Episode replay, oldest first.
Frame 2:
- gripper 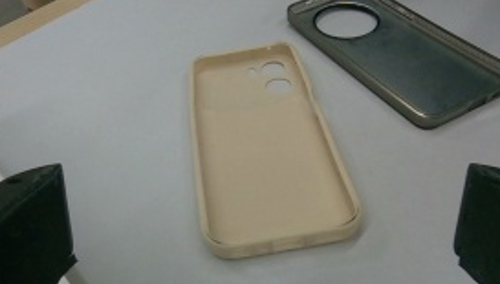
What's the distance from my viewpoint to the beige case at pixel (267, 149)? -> In camera coordinates, the beige case at pixel (267, 149) has a depth of 247 mm.
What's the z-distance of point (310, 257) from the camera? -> Along the camera's viewing axis, point (310, 257) is 195 mm out.
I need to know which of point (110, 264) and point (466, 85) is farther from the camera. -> Comparing point (466, 85) and point (110, 264), the more distant object is point (466, 85).
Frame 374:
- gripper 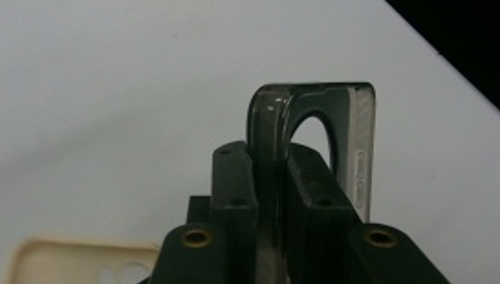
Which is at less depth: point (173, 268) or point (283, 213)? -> Of the two, point (173, 268) and point (283, 213), the one nearest the camera is point (173, 268).
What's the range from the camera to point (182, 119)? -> Along the camera's viewing axis, point (182, 119) is 269 mm out.
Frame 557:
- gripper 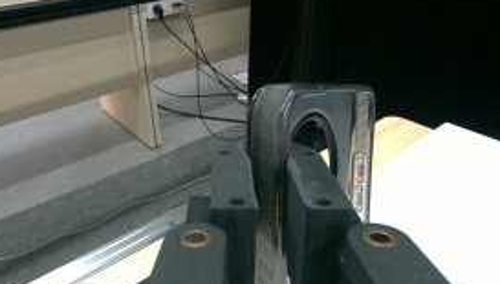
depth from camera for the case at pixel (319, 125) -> From the viewpoint of this photo, the case at pixel (319, 125) is 128 mm away.
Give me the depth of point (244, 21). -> The distance between the lens and point (244, 21) is 1845 mm.
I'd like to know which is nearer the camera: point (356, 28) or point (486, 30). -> In this photo, of point (356, 28) and point (486, 30), the one closer to the camera is point (486, 30).
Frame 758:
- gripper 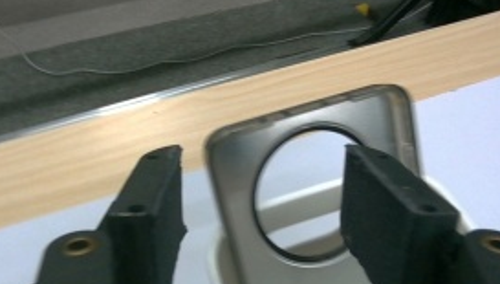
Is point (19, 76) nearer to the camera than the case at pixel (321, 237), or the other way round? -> Between point (19, 76) and the case at pixel (321, 237), the nearer to the camera turns out to be the case at pixel (321, 237).
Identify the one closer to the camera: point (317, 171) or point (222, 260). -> Between point (317, 171) and point (222, 260), the one closer to the camera is point (222, 260).
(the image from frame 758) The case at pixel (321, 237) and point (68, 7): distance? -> The case at pixel (321, 237) and point (68, 7) are 1742 mm apart.
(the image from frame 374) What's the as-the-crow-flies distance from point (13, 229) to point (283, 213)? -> The actual distance between point (13, 229) and point (283, 213) is close to 165 mm.
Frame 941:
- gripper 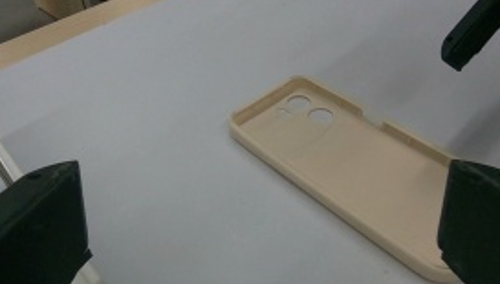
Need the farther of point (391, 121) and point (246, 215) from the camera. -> Of point (391, 121) and point (246, 215), the camera is farther from point (391, 121).
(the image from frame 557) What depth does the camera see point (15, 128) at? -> Seen from the camera, point (15, 128) lies at a depth of 2024 mm.
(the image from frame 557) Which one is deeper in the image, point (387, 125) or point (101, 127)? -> Of point (101, 127) and point (387, 125), the one with the larger depth is point (101, 127).
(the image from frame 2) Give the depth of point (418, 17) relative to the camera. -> The photo places point (418, 17) at a depth of 325 mm.
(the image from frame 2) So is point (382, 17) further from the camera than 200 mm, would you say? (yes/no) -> yes
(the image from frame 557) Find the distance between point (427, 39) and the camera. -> The distance from the camera to point (427, 39) is 1181 mm.
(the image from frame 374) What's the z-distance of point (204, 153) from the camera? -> Looking through the camera, point (204, 153) is about 263 mm away.
